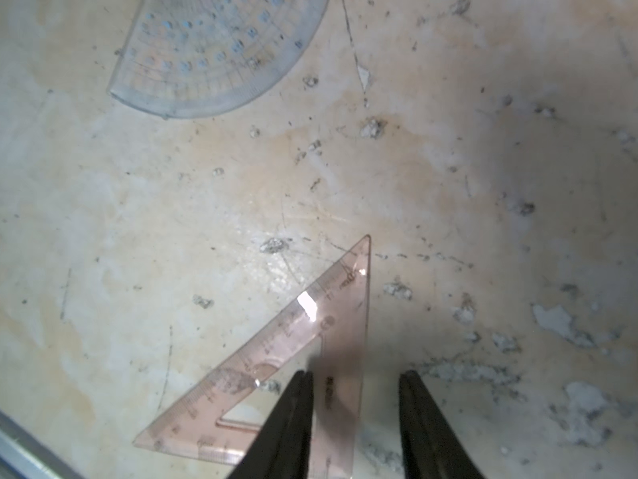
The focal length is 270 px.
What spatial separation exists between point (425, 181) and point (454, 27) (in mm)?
47

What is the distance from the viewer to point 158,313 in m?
0.111

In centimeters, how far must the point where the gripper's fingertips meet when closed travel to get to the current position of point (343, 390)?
0.6

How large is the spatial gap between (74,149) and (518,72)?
0.159 meters

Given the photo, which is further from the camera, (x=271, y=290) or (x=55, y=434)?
(x=55, y=434)

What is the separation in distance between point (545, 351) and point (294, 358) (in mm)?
89

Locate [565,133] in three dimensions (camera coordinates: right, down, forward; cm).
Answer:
(8.1, -3.2, 7.8)

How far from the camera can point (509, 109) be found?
80mm

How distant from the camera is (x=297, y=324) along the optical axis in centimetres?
10.0

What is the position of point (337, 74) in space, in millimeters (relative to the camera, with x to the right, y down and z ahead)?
(7, -52, 89)

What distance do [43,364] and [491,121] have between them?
0.191 metres

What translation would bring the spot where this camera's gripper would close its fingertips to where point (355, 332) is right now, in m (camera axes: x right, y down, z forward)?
(0.001, -0.017, 0.001)

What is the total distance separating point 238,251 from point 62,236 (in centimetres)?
7.0

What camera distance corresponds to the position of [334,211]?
0.308 feet

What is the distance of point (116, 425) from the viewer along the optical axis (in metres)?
0.119

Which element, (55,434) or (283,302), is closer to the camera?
(283,302)

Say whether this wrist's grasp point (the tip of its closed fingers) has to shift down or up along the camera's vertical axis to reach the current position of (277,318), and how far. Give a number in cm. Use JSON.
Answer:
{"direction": "up", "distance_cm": 2.2}

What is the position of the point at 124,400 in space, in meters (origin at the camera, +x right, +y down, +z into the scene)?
(-0.076, 0.059, 0.117)

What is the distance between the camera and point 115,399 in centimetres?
11.8

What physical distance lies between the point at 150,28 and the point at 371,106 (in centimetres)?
8.2

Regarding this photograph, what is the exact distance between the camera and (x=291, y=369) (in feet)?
0.335

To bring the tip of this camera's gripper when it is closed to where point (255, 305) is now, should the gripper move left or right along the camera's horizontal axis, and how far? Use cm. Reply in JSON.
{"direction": "left", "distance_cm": 3.5}

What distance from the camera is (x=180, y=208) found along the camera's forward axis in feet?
0.343

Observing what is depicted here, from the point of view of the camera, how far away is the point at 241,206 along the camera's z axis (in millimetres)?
100
